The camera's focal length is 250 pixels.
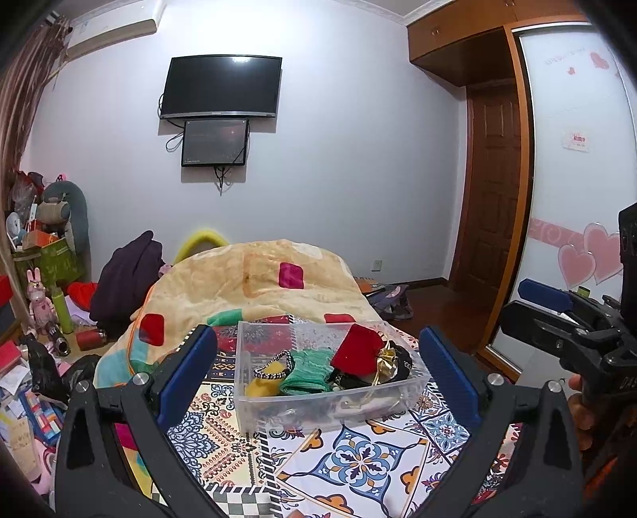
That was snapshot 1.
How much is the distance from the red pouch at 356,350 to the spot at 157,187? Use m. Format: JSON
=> {"answer_m": 1.515}
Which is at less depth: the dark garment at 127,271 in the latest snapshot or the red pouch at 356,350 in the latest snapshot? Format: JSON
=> {"answer": "red pouch"}
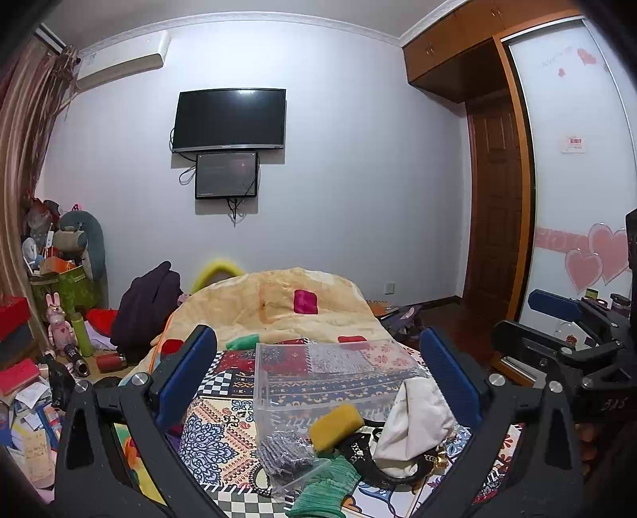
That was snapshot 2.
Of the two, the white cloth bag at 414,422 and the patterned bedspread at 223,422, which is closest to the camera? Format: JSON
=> {"answer": "white cloth bag"}
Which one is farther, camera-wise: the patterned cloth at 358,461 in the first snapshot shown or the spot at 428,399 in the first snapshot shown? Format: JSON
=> {"answer": "spot at 428,399 in the first snapshot shown"}
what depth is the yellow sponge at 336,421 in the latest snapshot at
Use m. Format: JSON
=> {"answer_m": 0.236}
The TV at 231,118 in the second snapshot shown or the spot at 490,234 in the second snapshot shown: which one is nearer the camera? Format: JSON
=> {"answer": "TV at 231,118 in the second snapshot shown"}
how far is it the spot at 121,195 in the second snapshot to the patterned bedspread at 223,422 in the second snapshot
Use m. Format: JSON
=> {"answer_m": 1.669}
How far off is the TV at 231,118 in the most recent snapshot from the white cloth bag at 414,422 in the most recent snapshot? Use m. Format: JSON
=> {"answer_m": 1.646}
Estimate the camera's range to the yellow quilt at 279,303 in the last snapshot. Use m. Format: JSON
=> {"answer_m": 0.793}
